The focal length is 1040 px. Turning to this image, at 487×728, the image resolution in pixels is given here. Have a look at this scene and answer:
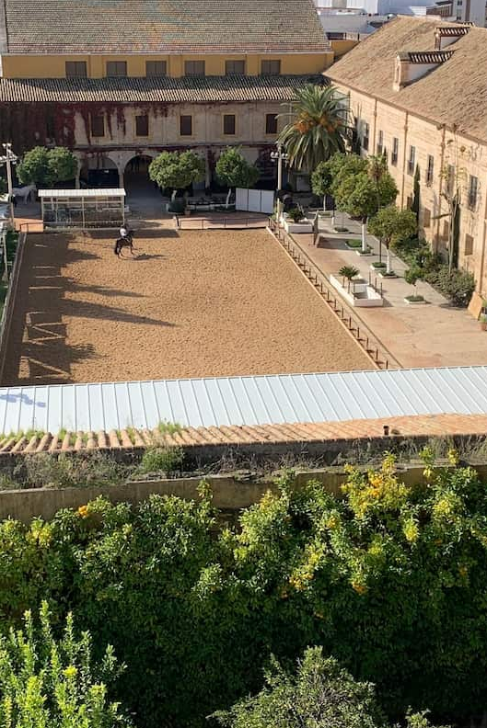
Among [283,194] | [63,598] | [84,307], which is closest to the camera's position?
[63,598]

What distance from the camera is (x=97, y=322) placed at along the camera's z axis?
116 feet

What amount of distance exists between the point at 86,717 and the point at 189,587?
371cm

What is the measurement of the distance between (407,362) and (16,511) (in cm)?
1816

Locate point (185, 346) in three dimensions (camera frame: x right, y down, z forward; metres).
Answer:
(-1.84, -0.54, 32.92)

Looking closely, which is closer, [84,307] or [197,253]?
[84,307]

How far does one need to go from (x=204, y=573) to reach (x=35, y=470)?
121 inches

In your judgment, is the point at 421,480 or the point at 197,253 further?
the point at 197,253

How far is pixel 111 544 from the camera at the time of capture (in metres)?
15.2

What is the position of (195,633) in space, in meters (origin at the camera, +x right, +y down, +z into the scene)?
(-0.70, 3.95, 15.39)

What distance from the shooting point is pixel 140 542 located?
15.4m

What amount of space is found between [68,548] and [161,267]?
28224mm

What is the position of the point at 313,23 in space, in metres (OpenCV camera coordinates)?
(4.00, -19.51, 58.97)

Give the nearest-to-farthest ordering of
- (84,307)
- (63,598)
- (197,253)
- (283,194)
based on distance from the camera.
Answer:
1. (63,598)
2. (84,307)
3. (197,253)
4. (283,194)

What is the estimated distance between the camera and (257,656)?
15.6 m

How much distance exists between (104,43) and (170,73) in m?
3.88

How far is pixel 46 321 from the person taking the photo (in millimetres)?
35327

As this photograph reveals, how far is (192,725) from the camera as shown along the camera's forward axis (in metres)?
15.8

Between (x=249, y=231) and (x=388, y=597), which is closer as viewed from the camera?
(x=388, y=597)

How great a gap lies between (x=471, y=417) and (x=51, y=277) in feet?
82.3

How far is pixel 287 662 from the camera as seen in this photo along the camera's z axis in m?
15.6

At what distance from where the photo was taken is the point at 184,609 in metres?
15.3

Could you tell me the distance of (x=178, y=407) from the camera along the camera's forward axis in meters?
20.1
